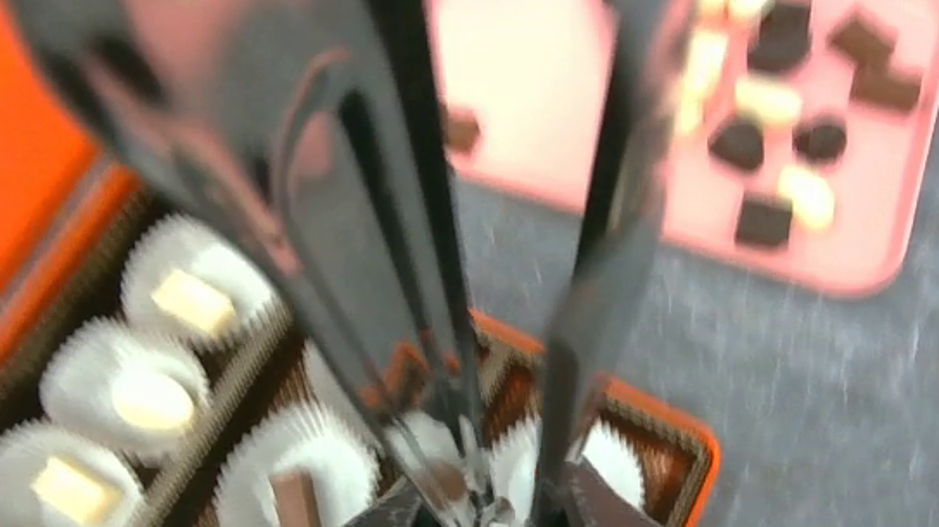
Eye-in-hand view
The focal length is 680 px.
Measured from the camera, the chocolate @ [763, 218] is 36 centimetres away.
The pink tray @ [521, 25] and the chocolate @ [763, 218] are 19 centimetres apart.
